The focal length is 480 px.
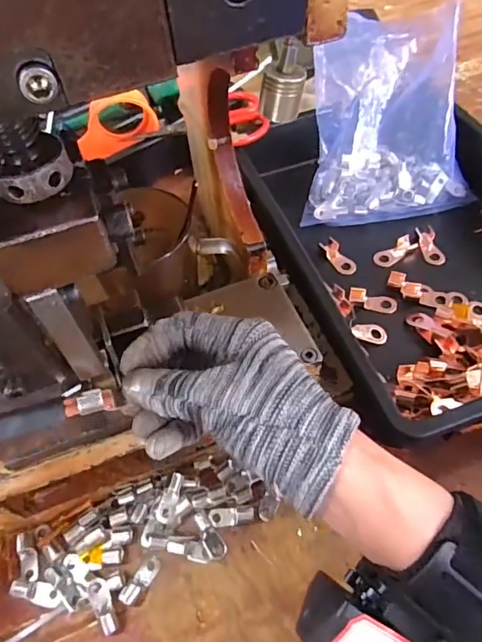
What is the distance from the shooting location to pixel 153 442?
0.247 metres

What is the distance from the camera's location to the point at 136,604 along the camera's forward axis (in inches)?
12.63

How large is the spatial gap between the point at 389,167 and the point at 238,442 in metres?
0.402

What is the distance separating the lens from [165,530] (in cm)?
34.3

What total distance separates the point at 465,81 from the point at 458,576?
2.162ft

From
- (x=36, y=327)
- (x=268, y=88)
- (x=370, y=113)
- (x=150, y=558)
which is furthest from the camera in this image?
(x=370, y=113)

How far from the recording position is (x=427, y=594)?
207mm

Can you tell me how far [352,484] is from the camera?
0.696 ft

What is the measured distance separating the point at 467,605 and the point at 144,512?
0.216 m

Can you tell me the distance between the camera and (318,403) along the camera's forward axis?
0.222 meters

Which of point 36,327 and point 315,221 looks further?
point 315,221

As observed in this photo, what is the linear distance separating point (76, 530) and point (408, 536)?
0.233 m

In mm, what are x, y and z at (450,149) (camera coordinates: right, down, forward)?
(201, -165, 460)

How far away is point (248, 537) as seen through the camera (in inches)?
13.40

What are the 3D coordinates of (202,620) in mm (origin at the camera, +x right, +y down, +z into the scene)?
(-24, 189, 314)

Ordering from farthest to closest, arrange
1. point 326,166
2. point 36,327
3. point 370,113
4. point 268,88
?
point 326,166, point 370,113, point 268,88, point 36,327

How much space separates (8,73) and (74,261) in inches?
2.77

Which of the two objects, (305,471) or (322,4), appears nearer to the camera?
(322,4)

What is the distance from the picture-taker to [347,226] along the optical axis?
49.6cm

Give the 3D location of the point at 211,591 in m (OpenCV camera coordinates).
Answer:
(-0.020, 0.176, 0.323)

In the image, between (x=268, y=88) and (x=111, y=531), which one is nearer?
(x=268, y=88)

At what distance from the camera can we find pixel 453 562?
0.204 metres

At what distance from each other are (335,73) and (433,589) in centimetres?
48.2
